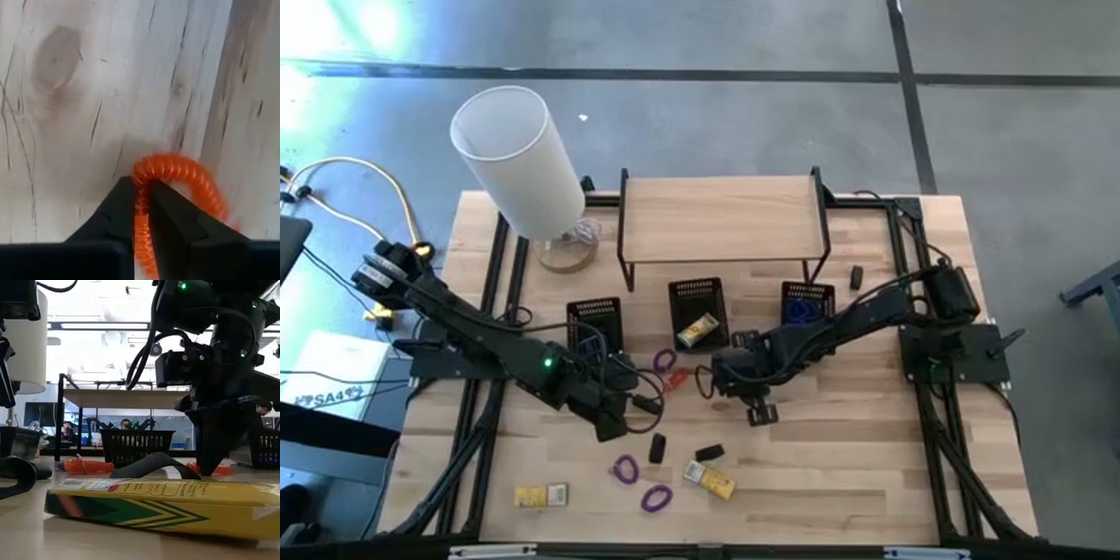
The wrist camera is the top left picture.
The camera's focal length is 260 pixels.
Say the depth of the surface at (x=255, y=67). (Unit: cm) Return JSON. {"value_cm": 10.7}
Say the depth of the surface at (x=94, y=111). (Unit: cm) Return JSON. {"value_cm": 9.9}
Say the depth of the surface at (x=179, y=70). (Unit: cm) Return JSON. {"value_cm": 10.2}
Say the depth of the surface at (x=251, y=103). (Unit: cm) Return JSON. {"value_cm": 10.8}
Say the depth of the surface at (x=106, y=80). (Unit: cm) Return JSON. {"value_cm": 9.9}
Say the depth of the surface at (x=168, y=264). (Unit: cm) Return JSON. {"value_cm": 7.5}
